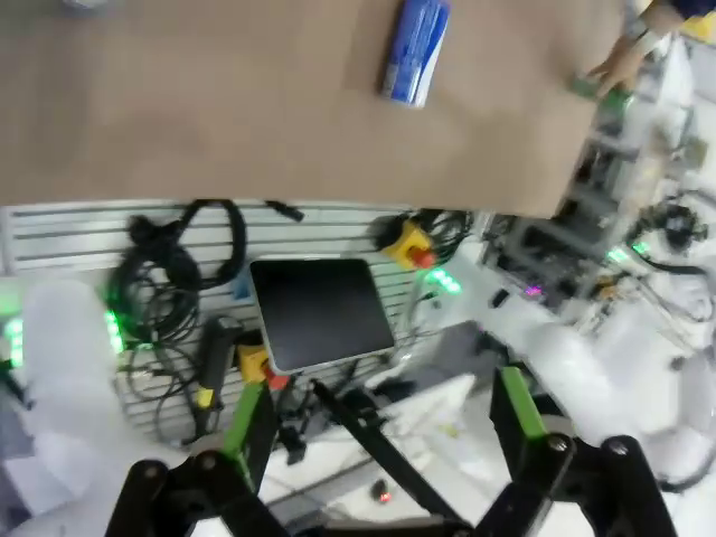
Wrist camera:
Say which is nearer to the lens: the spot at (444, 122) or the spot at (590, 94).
the spot at (444, 122)
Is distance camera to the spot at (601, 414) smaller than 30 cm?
no
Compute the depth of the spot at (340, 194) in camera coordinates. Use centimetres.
48.7 cm
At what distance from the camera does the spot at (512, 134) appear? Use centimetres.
64.7 cm
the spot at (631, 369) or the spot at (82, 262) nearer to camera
the spot at (82, 262)
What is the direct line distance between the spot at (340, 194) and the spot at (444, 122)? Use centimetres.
18.8 cm
